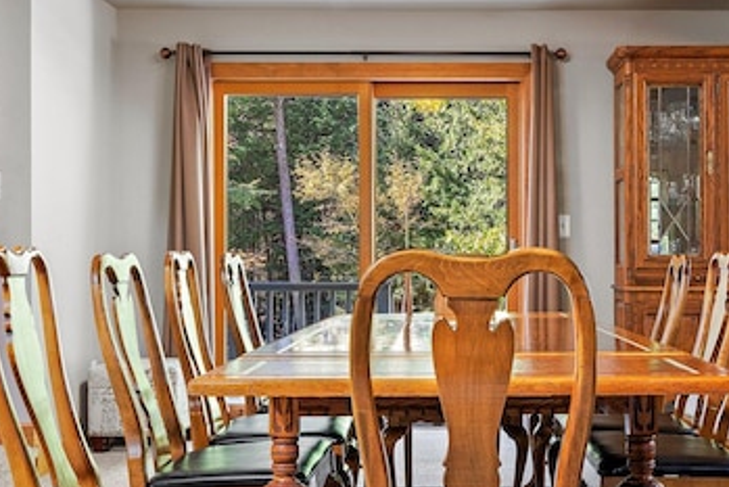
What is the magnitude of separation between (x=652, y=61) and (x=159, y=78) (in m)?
2.87

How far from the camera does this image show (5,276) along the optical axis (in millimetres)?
1843

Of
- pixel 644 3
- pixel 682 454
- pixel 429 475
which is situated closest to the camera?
pixel 682 454

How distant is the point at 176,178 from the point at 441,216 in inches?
62.5

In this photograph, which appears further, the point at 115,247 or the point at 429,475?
the point at 115,247

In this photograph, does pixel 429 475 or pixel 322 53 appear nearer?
pixel 429 475

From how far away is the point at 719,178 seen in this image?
17.6ft

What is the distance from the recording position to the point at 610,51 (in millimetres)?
5919

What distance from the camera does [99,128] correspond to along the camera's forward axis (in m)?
5.85

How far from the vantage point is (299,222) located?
20.4ft

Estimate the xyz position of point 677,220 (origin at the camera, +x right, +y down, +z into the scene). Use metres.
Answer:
(1.73, -0.13, 5.41)

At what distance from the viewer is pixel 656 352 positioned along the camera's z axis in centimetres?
255

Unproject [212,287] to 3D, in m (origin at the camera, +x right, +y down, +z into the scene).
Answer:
(-0.93, 0.27, 6.26)

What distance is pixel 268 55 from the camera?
605 cm

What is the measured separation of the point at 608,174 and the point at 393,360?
392 cm

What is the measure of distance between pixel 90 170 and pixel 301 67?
134 cm

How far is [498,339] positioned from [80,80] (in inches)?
175

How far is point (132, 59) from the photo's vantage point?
6.11 m

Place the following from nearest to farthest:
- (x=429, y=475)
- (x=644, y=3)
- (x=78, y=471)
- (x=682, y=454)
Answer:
(x=78, y=471) → (x=682, y=454) → (x=429, y=475) → (x=644, y=3)

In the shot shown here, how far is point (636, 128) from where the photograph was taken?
5418mm

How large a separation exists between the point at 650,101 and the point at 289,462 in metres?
3.83

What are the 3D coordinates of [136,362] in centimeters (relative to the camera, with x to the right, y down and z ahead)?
(-56, 30, 256)

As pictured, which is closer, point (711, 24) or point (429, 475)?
point (429, 475)
